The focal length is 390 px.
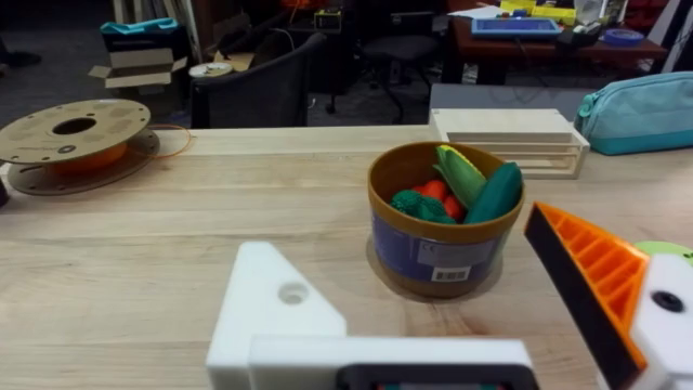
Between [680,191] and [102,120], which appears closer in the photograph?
[680,191]

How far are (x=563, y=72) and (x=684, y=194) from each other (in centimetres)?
117.4

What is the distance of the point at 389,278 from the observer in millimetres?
389

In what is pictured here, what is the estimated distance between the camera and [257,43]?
3.090 metres

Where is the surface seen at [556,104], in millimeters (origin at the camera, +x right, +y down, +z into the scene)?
(772, -343, 1432)

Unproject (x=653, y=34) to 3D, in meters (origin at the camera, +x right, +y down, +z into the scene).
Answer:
(2.384, -1.268, 3.032)

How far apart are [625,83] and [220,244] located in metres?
0.586

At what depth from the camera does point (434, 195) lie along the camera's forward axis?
15.48 inches

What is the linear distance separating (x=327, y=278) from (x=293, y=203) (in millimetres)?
135

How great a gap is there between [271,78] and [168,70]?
83.54 inches

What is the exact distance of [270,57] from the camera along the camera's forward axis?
300.0 centimetres

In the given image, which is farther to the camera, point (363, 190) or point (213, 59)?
point (213, 59)

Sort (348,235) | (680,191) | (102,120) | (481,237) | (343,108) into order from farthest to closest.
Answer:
1. (343,108)
2. (102,120)
3. (680,191)
4. (348,235)
5. (481,237)

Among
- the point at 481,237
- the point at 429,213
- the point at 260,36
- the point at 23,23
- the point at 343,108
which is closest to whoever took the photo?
the point at 481,237

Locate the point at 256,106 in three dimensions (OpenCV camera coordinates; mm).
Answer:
(-231, -244, 1043)

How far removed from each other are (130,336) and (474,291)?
31.2 centimetres

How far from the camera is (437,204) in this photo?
0.354 metres

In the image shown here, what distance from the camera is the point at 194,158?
58.7 centimetres

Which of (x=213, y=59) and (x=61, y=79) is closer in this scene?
(x=213, y=59)

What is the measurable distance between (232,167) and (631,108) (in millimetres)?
570

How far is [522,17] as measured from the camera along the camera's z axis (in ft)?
5.108

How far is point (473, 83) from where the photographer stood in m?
1.596

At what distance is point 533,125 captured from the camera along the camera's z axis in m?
0.542
